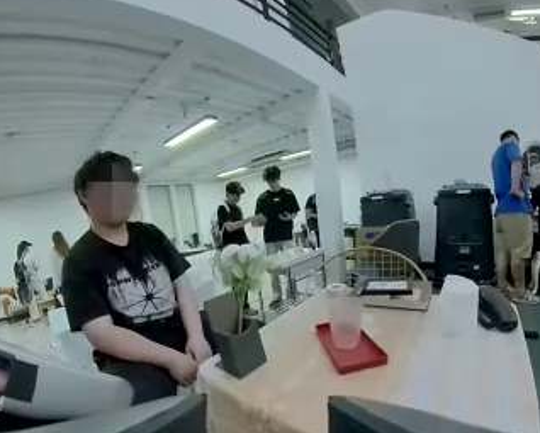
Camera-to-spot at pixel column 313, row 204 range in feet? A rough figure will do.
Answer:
11 ft
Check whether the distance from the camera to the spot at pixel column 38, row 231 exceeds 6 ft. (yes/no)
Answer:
yes
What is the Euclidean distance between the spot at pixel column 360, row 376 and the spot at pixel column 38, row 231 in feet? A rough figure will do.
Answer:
19 ft
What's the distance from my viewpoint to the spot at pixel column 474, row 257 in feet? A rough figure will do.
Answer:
7 ft
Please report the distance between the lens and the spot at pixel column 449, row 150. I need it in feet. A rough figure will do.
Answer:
9 ft
